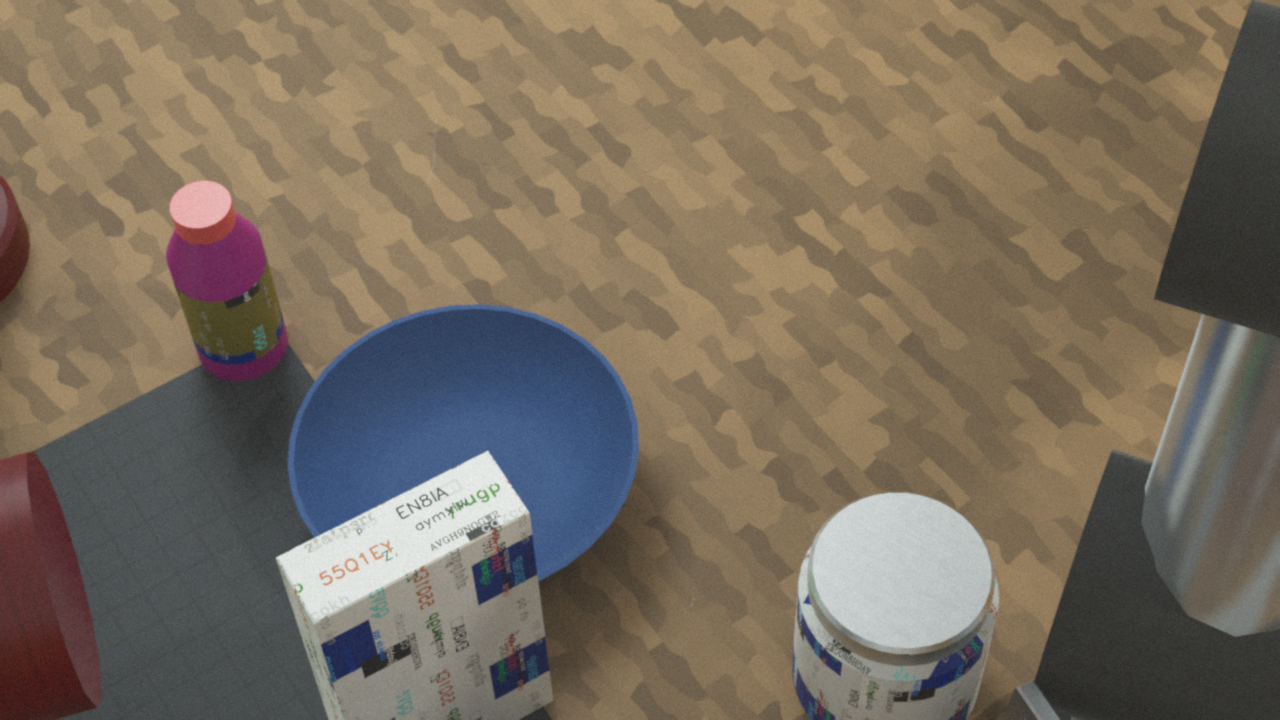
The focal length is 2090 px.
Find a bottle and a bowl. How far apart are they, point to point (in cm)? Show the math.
Bottle: pixel (224, 284), depth ~ 104.3 cm
Bowl: pixel (464, 409), depth ~ 108.9 cm
Difference in the image plane ~ 13.2 cm
Depth difference = 108.9 - 104.3 = 4.6 cm
Straight-line distance = sqrt(difference in the image plane**2 + depth difference**2) = sqrt(13.2**2 + 4.6**2) = 14.0 cm
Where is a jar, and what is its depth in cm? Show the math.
Location: (894, 612)
Edges: (797, 605), (997, 605)
Apparent size = 997 - 797 = 200 px
Real size ~ 8.8 cm
Depth = focal length * real size / apparent size = 2090 * 8.8 / 200 = 92.0 cm
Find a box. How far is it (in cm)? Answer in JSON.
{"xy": [426, 605], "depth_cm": 86.5}
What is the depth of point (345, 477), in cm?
105.6
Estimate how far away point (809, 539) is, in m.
1.045
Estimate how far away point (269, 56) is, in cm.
124.6
